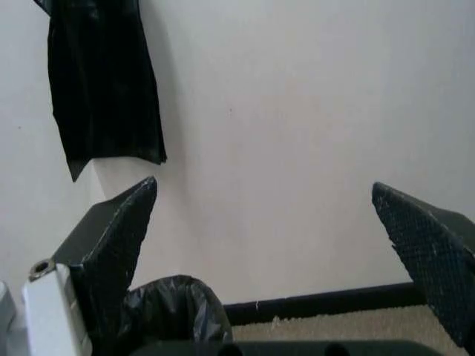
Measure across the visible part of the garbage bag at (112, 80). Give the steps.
Actual size: about 18.2 cm
Edges: (51, 91), (153, 74)
Size in the image = sqrt((153 - 51)^2 + (91 - 74)^2) = 103 px
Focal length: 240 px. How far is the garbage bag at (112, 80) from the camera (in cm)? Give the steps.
Depth = focal length * actual size / size in the image = 240 * 18.2 / 103 = 42.4 cm
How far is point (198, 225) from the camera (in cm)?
59.1
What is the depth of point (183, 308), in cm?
39.5
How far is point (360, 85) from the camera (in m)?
0.466
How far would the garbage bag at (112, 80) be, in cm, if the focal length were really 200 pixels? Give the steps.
Depth = focal length * actual size / size in the image = 200 * 18.2 / 103 = 35.3 cm
